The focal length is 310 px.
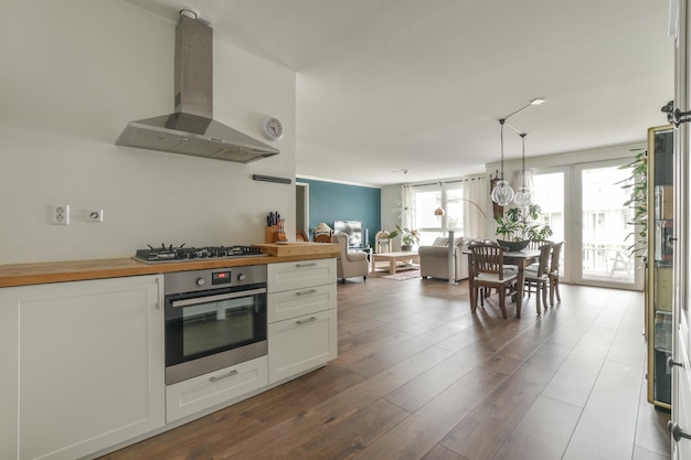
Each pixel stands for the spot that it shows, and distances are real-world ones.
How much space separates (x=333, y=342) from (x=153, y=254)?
4.48ft

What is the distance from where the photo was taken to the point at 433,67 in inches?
107

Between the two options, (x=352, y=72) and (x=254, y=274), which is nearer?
(x=254, y=274)

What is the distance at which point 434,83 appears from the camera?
119 inches

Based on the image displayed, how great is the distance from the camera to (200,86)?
2.07 meters

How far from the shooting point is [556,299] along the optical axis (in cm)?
449

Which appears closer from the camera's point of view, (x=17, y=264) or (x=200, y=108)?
(x=17, y=264)

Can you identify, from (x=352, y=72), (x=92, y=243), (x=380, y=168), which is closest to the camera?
(x=92, y=243)

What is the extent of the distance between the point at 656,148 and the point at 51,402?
3.29m

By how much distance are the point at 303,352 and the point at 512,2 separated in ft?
8.55

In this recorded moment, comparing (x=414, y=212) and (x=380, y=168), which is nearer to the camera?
(x=380, y=168)

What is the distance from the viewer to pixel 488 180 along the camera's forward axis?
271 inches

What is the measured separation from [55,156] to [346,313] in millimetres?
3010

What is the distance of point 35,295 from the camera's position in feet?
4.24

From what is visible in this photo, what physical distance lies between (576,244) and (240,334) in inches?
246

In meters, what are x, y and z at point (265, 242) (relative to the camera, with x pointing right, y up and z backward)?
(-0.63, -0.10, -2.47)

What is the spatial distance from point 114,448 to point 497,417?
1976 mm

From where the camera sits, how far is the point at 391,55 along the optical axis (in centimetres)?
253

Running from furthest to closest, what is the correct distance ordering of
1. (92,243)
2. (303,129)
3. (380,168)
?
1. (380,168)
2. (303,129)
3. (92,243)

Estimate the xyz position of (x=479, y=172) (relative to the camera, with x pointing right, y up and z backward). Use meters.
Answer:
(3.37, 1.44, -7.90)

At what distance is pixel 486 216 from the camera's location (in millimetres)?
7410

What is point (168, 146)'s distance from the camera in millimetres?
1965

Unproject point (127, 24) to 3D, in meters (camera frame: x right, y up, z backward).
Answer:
(-1.33, 1.25, -1.92)
